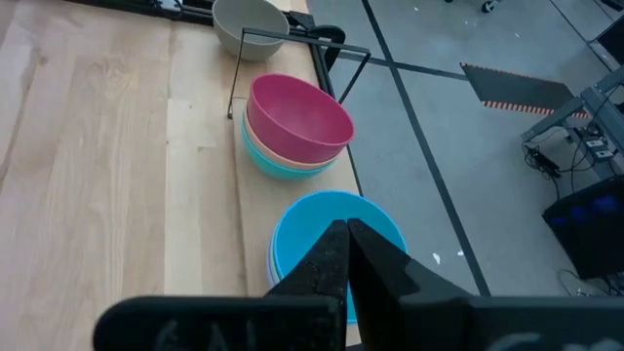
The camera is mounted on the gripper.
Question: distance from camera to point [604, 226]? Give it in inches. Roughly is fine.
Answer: Somewhere near 68in.

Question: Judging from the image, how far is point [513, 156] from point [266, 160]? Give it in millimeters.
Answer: Around 2366mm, point to point.

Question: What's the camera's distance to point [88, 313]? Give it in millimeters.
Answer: It's roughly 360mm from the lens.

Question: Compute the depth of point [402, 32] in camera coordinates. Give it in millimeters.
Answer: 2577mm from the camera.

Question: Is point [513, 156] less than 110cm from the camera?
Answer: no

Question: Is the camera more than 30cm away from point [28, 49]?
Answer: yes

